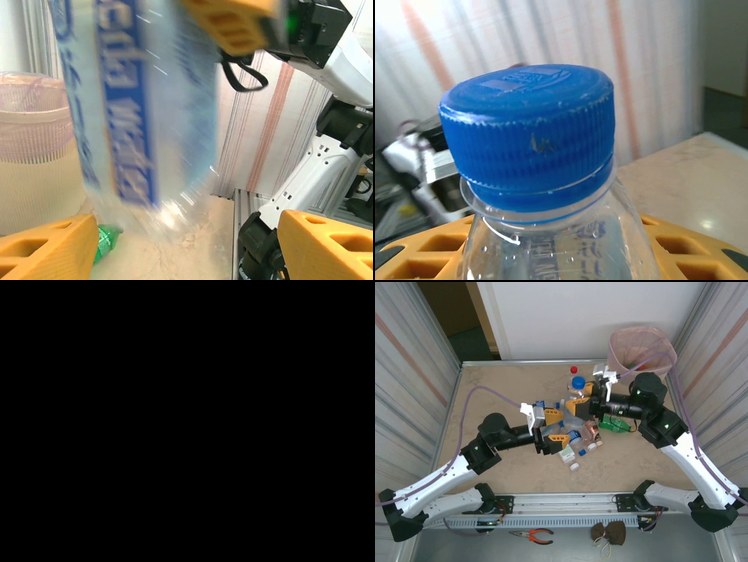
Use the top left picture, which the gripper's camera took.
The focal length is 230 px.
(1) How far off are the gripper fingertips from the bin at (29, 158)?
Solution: 40.7 centimetres
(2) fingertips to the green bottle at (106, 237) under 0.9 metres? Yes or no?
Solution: yes
